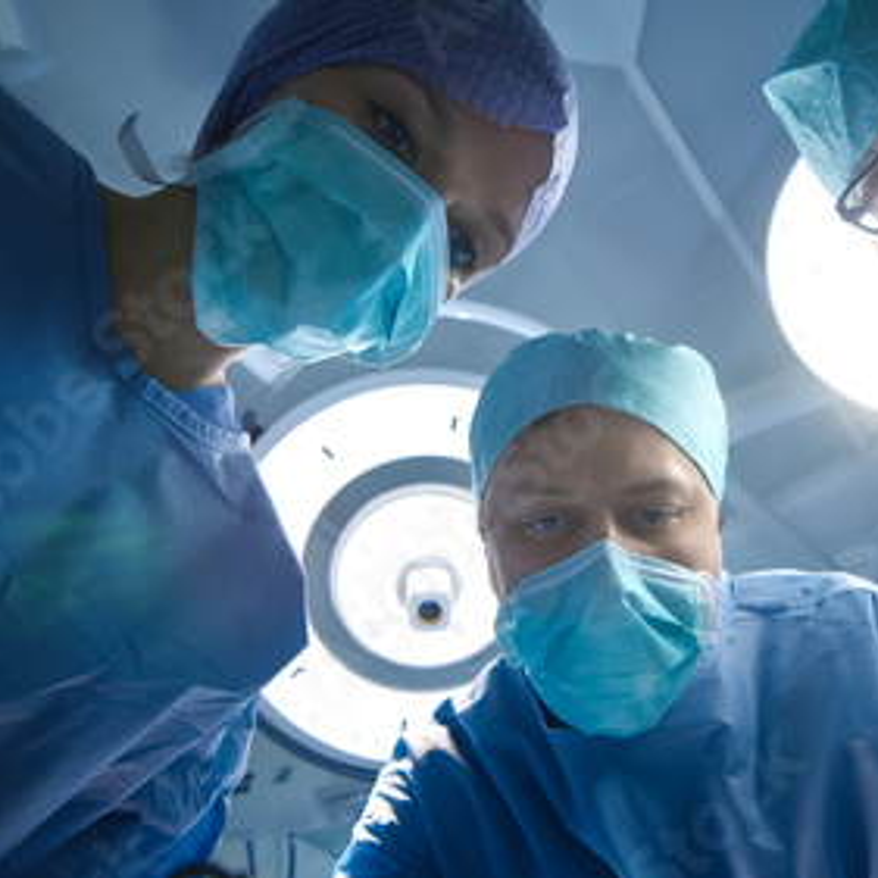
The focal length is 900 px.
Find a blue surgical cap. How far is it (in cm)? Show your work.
Position in the image: (607, 385)
Opposite edges: (479, 392), (720, 398)
Size in pixels = sqrt((720 - 479)^2 + (398 - 392)^2) = 241 px
Physical size ≈ 18.0 cm
Distance from the camera = focal length * physical size / size in pixels = 900 * 18.0 / 241 = 67.2 cm
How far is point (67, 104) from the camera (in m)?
0.615
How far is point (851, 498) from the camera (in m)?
0.844
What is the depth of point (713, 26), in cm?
70.3
